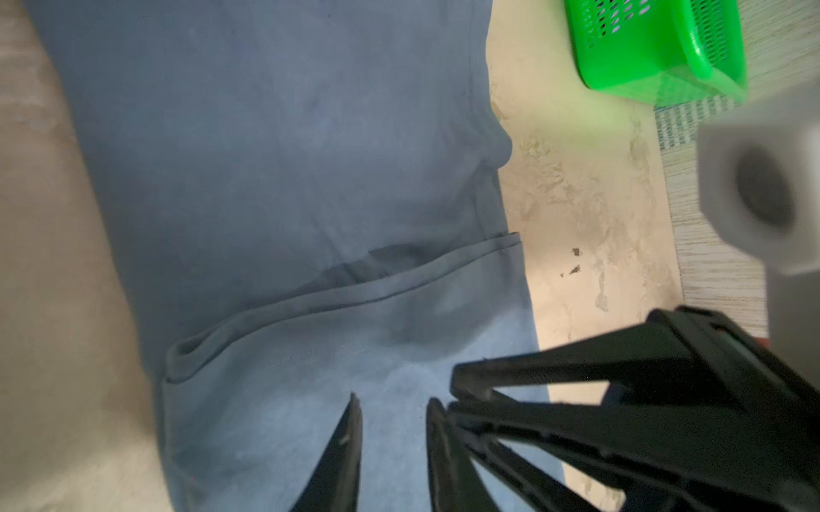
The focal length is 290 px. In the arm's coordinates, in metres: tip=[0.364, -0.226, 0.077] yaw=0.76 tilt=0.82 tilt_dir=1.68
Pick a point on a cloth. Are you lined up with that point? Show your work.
Cloth: at (294, 141)
Spot straight below the gripper: (334, 378)
Offset right in the image ≈ -0.021 m
Offset up in the image ≈ 0.107 m
Image right, in the arm's axes = (cos(yaw), sin(yaw)) = (cos(0.76), sin(0.76)) = (0.725, 0.689)
Image up, in the arm's axes = (-sin(yaw), cos(yaw)) = (-0.689, 0.725)
Move = offset right * image right + offset up * image up = -0.021 * (0.725, 0.689) + 0.107 * (-0.689, 0.725) = (-0.089, 0.063) m
Goal = tip + move = (0.364, -0.226) + (-0.089, 0.063) = (0.275, -0.163) m
Distance to move = sqrt((-0.089)^2 + 0.063^2) = 0.109 m
Lined up (within 0.02 m)? 0.109 >= 0.02, so no
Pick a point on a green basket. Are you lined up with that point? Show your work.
Green basket: at (659, 52)
Spot straight below the gripper: (334, 378)
Offset right in the image ≈ 0.289 m
Offset up in the image ≈ 0.246 m
Image right, in the arm's axes = (cos(yaw), sin(yaw)) = (cos(0.76), sin(0.76)) = (0.725, 0.689)
Image up, in the arm's axes = (-sin(yaw), cos(yaw)) = (-0.689, 0.725)
Move = offset right * image right + offset up * image up = 0.289 * (0.725, 0.689) + 0.246 * (-0.689, 0.725) = (0.040, 0.377) m
Goal = tip + move = (0.364, -0.226) + (0.040, 0.377) = (0.404, 0.151) m
Distance to move = sqrt(0.040^2 + 0.377^2) = 0.379 m
Lined up (within 0.02 m)? 0.379 >= 0.02, so no
